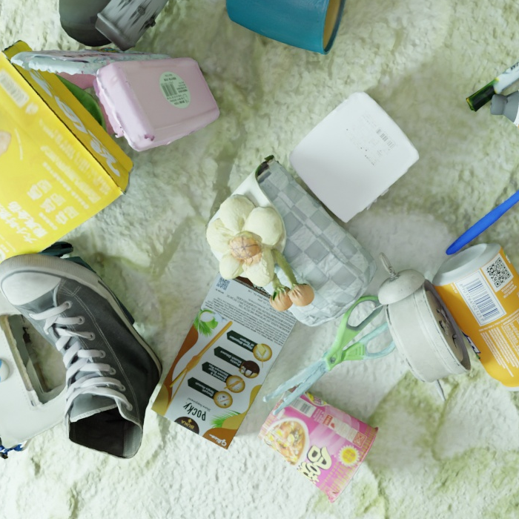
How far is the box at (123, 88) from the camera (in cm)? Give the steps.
Edges: (14, 64), (202, 71)
Actual size ~ 17.7 cm
Size in pixels = sqrt((202 - 14)**2 + (71 - 64)**2) = 188 px
Focal length ~ 680 px
Distance from the camera = focal length * actual size / size in pixels = 680 * 17.7 / 188 = 64.0 cm
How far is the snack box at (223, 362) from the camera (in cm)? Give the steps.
Edges: (262, 289), (186, 428)
Actual size ~ 18.1 cm
Size in pixels = sqrt((262 - 186)**2 + (428 - 289)**2) = 158 px
Distance from the camera = focal length * actual size / size in pixels = 680 * 18.1 / 158 = 77.9 cm
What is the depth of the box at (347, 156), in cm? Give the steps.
Edges: (312, 192), (392, 118)
Actual size ~ 11.4 cm
Size in pixels = sqrt((392 - 312)**2 + (192 - 118)**2) = 109 px
Distance from the camera = focal length * actual size / size in pixels = 680 * 11.4 / 109 = 71.1 cm
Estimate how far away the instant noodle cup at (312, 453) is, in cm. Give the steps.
Edges: (269, 414), (357, 469)
Actual size ~ 11.6 cm
Size in pixels = sqrt((357 - 269)**2 + (469 - 414)**2) = 104 px
Distance from the camera = focal length * actual size / size in pixels = 680 * 11.6 / 104 = 75.8 cm
